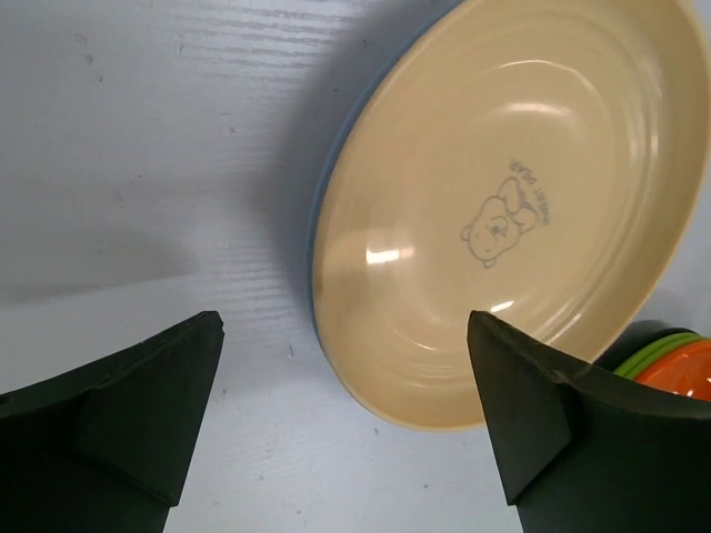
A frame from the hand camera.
nearest to cam (the spot at (469, 455)|the spot at (650, 222)) ... the spot at (650, 222)
the spot at (411, 486) depth value ... 275 millimetres
the spot at (441, 211) ↔ the spot at (190, 60) distance ... 108 millimetres
nearest pick (the spot at (441, 211), the spot at (190, 60)) ... the spot at (190, 60)
the spot at (272, 290) distance from lens ... 180 millimetres
